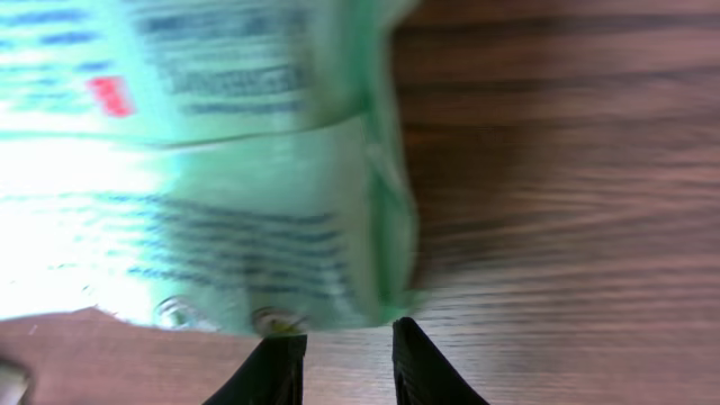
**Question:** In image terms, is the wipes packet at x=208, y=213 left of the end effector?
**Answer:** Yes

